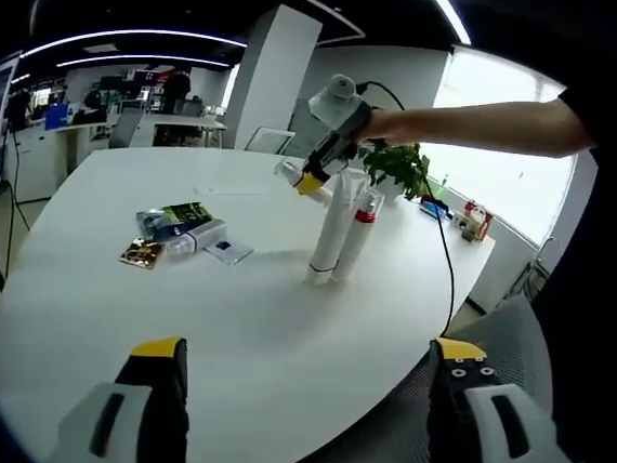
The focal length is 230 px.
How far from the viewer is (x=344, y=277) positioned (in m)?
0.392

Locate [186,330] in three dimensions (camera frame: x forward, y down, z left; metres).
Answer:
(0.219, 0.113, 0.141)

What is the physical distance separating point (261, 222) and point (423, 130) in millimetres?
375

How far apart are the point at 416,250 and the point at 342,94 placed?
0.521 meters

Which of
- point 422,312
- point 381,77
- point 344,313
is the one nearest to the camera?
point 344,313

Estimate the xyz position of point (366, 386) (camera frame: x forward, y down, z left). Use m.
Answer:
(0.219, 0.183, -0.069)

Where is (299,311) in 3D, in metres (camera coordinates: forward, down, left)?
(0.307, 0.111, 0.013)

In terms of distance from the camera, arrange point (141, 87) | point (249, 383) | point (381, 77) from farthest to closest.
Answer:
1. point (141, 87)
2. point (381, 77)
3. point (249, 383)

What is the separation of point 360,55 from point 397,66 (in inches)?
28.53

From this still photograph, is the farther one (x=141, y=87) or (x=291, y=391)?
(x=141, y=87)

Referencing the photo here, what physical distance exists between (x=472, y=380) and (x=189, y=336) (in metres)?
0.261

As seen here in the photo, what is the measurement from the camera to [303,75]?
2.642 m

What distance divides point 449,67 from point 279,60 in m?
2.129

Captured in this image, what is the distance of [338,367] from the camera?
0.780 feet

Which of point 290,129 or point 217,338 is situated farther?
point 290,129

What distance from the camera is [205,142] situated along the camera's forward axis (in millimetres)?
3111

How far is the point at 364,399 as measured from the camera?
0.202 meters

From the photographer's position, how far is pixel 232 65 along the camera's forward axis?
4735mm

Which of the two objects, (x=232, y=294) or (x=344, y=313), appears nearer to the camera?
(x=232, y=294)

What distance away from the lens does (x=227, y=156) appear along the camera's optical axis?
3.172 ft

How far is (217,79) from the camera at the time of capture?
188.58 inches

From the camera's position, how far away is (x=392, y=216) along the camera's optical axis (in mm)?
862

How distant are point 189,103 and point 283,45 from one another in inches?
70.91
